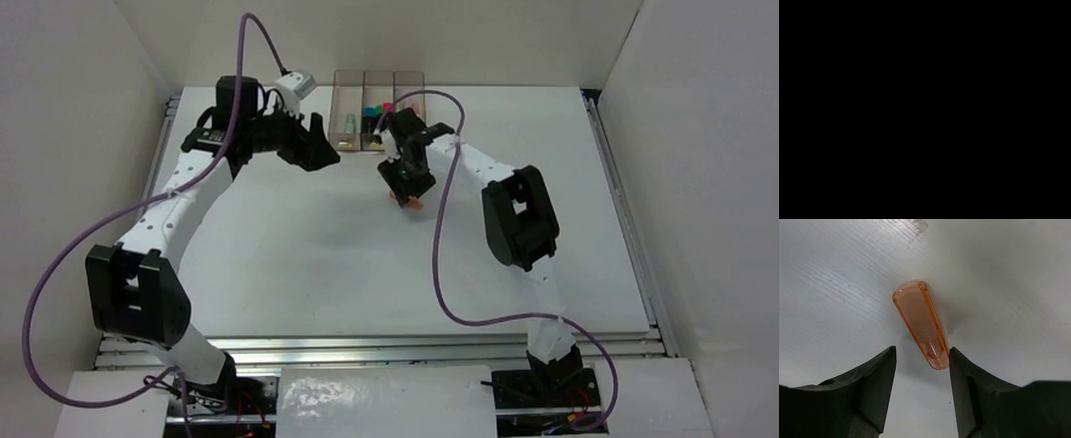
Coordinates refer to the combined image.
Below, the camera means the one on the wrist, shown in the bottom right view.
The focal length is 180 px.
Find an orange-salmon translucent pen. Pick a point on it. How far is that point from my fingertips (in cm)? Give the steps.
Where the fingertips would meet: at (921, 350), depth ≈ 14.9 cm
Orange-salmon translucent pen: at (919, 322), depth ≈ 14.1 cm
Ahead = object depth − fingertip depth = 14.1 − 14.9 = -0.8 cm
Right of the fingertips ≈ -0.1 cm
Down from the fingertips ≈ -2.3 cm
Distance = √(ahead² + right² + down²) = √((-0.8)² + (-0.1)² + (-2.3)²) = 2.4 cm
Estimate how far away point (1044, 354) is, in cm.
16.9
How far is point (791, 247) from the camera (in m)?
0.127
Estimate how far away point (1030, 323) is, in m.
0.153
